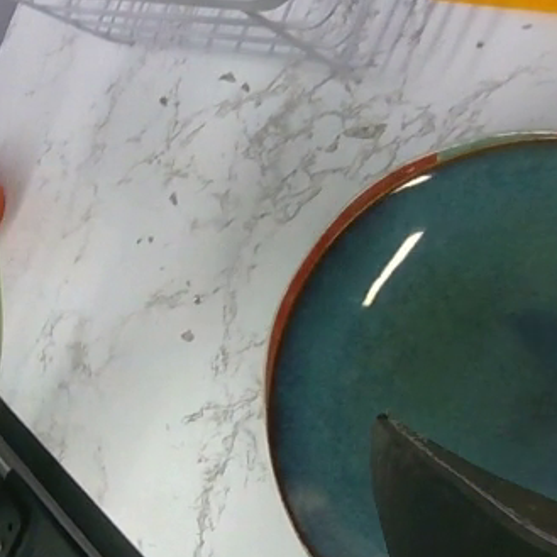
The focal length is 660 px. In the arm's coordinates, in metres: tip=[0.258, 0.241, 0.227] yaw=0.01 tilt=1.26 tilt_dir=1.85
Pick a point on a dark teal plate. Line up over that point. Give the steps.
Dark teal plate: pixel (522, 298)
Where the gripper would land: (483, 487)
Offset right in the image ≈ 0.037 m
Offset up in the image ≈ 0.075 m
Image right, in the arm's axes = (cos(yaw), sin(yaw)) = (cos(0.01), sin(0.01)) = (1.000, 0.010)
Image up, in the arm's axes = (-sin(yaw), cos(yaw)) = (-0.010, 1.000)
Move = offset right × image right + offset up × image up = 0.037 × (1.000, 0.010) + 0.075 × (-0.010, 1.000) = (0.036, 0.075) m
New position = tip + move = (0.258, 0.241) + (0.036, 0.075) = (0.294, 0.316) m
Distance to move = √(0.036² + 0.075²) = 0.083 m
Lined up before moving (within 0.02 m)? 0.083 ≥ 0.02, so no
